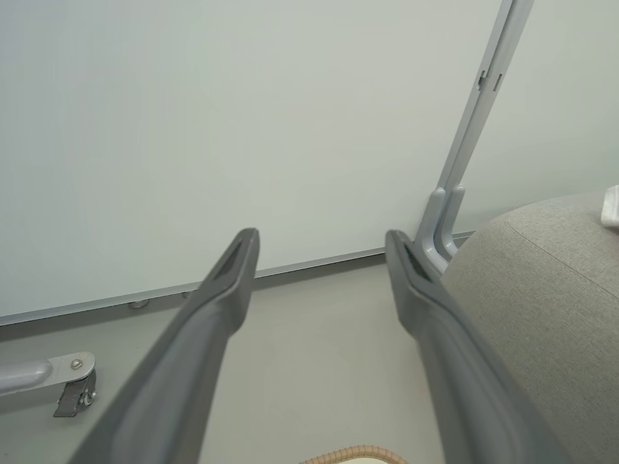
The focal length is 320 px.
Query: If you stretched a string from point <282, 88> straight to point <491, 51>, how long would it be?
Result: ~42.6 cm
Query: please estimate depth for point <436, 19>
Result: ~49.3 cm
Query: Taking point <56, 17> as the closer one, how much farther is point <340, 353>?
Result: ~29.3 cm
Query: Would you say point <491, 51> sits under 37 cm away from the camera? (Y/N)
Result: N
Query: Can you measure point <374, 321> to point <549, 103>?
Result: ~66.4 cm
